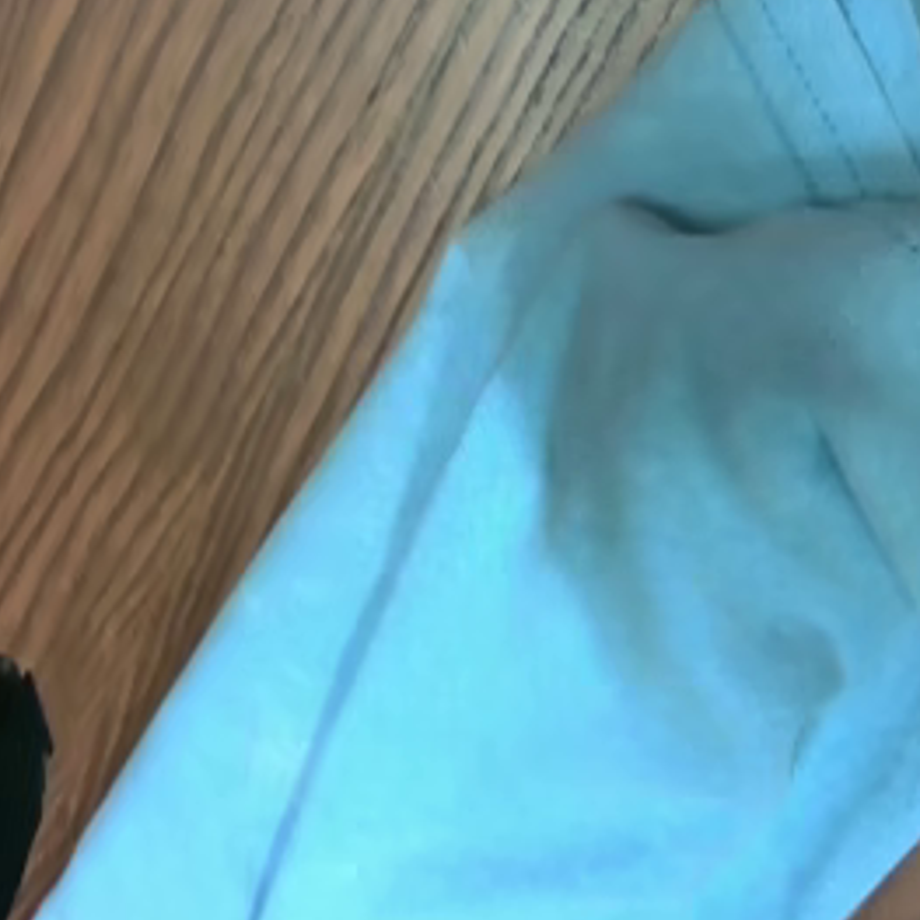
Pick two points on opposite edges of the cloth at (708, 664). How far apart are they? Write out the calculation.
Actual size ≈ 13.9 cm
Opposite edges: (399, 346), (896, 858)
Apparent size = √((896 - 399)² + (858 - 346)²) = 714 px
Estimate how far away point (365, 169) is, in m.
0.215
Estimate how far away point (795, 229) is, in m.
0.166
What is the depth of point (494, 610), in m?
0.214
